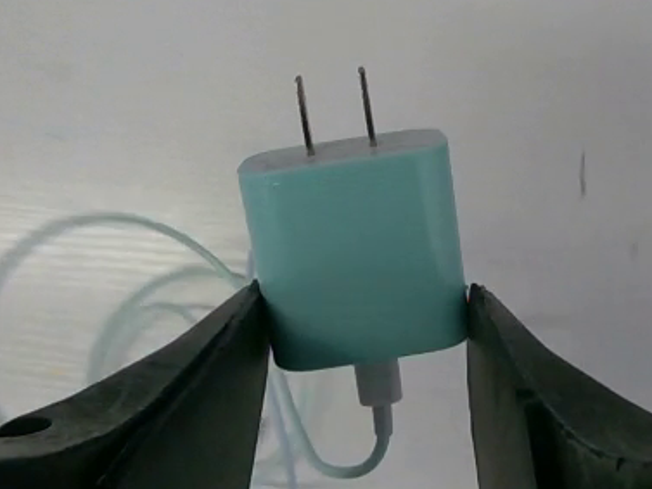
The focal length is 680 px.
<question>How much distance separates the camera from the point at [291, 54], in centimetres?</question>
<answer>36.0 cm</answer>
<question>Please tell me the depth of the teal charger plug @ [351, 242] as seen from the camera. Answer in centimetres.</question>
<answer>13.2 cm</answer>
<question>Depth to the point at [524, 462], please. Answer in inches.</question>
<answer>3.1 in</answer>
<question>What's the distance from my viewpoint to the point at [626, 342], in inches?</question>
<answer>13.8 in</answer>
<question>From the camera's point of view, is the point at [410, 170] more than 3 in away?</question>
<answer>Yes</answer>
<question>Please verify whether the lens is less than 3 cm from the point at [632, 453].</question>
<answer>No</answer>
